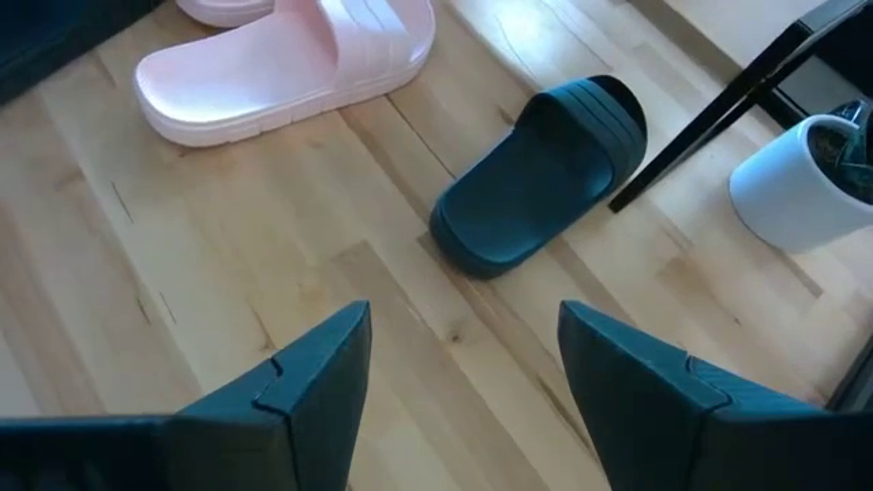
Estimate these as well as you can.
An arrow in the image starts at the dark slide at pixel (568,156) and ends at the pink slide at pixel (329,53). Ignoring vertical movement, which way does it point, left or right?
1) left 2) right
1)
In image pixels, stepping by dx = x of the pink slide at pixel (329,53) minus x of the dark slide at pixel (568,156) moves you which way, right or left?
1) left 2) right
1)
